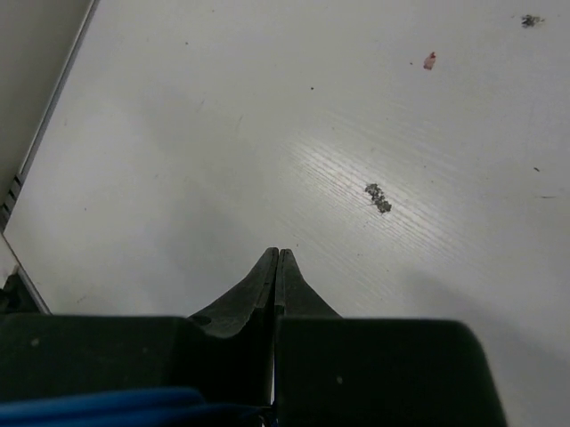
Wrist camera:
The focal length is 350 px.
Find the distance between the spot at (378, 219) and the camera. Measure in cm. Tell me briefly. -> Looking through the camera, the spot at (378, 219) is about 28.9 centimeters away.
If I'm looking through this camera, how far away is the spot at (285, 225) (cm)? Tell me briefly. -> The range from the camera to the spot at (285, 225) is 33.3 centimeters.
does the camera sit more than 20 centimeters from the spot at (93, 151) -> yes
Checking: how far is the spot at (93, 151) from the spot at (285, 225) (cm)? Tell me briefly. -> As the crow flies, the spot at (93, 151) to the spot at (285, 225) is 34.2 centimeters.
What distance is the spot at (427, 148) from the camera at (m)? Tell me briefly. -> The estimated depth of the spot at (427, 148) from the camera is 0.277 meters.
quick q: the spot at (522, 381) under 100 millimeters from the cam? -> no
